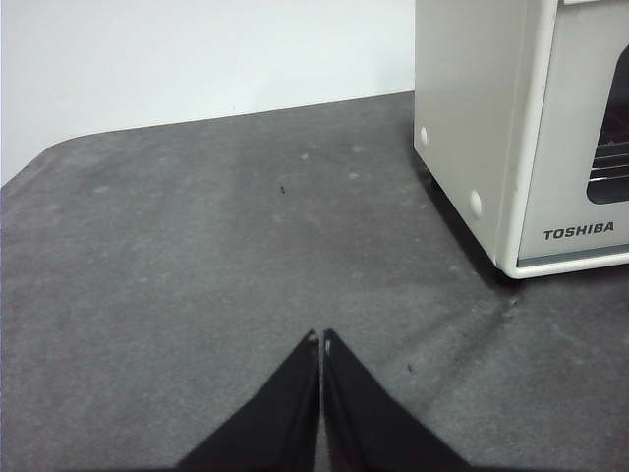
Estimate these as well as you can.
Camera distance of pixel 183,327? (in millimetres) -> Around 304 millimetres.
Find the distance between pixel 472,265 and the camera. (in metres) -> It's about 0.327 metres away.
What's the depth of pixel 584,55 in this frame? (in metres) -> Maybe 0.201 metres.
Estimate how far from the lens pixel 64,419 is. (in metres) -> Looks like 0.251 metres.
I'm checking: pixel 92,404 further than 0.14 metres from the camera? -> yes
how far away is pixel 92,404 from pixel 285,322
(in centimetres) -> I get 12.1 centimetres.
